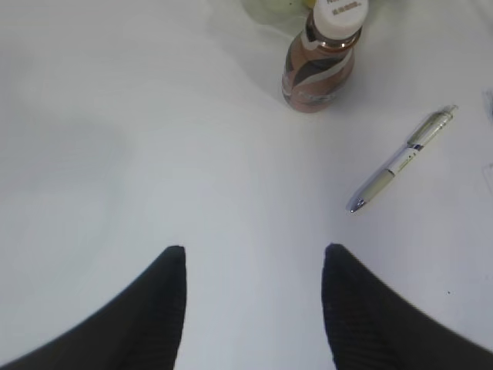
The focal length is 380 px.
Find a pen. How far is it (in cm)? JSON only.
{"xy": [437, 121], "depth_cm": 37.8}
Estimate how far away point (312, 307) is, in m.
0.372
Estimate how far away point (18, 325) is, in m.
0.377
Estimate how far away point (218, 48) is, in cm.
39.9
